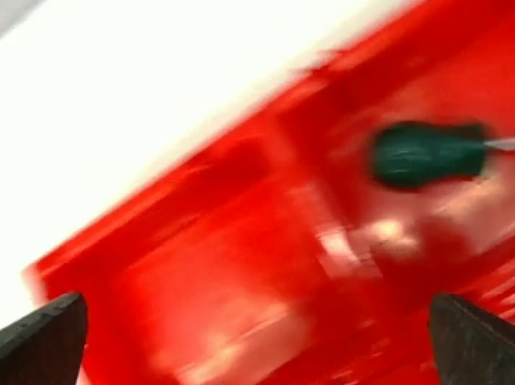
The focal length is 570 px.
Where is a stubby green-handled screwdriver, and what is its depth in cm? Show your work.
Pixel: (429, 153)
Edges: (462, 124), (462, 179)
Size in pixels = 179 − 124 = 55 px
Physical size ≈ 3.0 cm
Distance = focal length × physical size ÷ size in pixels = 570 × 3.0 ÷ 55 = 31.1 cm
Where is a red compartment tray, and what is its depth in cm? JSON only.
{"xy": [226, 289], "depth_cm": 33.3}
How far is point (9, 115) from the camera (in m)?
0.378
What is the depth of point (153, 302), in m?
0.342
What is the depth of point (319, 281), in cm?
31.9
